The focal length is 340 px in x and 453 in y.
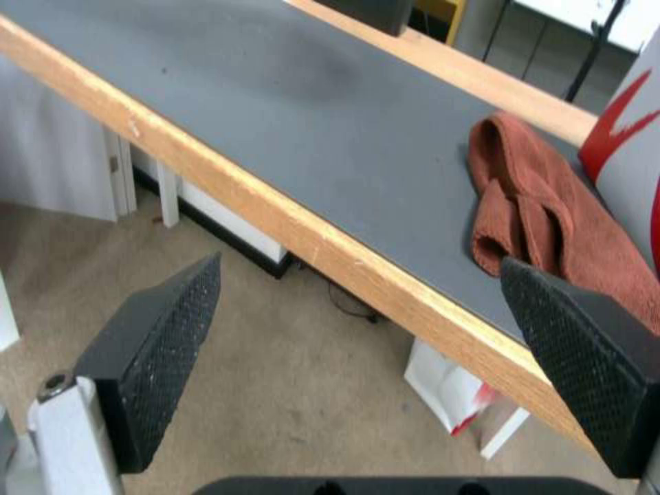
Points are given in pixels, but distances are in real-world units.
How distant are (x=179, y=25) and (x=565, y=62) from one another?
102.50 inches

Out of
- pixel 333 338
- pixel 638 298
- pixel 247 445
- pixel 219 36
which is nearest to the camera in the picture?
pixel 638 298

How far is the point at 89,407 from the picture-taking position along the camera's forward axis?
0.208 feet

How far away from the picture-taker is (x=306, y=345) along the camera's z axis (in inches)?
41.07

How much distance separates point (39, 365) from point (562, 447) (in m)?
1.469

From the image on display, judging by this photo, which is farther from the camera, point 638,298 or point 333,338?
point 333,338

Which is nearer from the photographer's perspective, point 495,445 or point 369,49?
point 369,49

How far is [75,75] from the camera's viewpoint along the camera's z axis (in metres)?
0.242

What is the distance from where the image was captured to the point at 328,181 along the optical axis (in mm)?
240

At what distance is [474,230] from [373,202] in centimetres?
7.0

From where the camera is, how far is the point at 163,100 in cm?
24.9

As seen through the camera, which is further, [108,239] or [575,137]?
[108,239]

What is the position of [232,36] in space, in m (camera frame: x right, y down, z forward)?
(-0.112, -0.184, 0.382)

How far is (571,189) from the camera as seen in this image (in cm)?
27.6

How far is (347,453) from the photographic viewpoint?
34.34 inches

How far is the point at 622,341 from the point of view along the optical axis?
0.076m

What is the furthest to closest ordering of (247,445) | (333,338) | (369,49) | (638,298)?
(333,338) → (247,445) → (369,49) → (638,298)

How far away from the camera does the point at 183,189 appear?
1.227m

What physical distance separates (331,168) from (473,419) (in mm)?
971

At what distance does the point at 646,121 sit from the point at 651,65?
60 millimetres

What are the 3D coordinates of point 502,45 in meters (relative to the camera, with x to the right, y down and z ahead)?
(1.206, -1.073, 2.319)

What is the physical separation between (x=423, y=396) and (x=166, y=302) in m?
1.056

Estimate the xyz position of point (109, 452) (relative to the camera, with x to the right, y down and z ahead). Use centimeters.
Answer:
(-4.2, 2.9, 6.4)
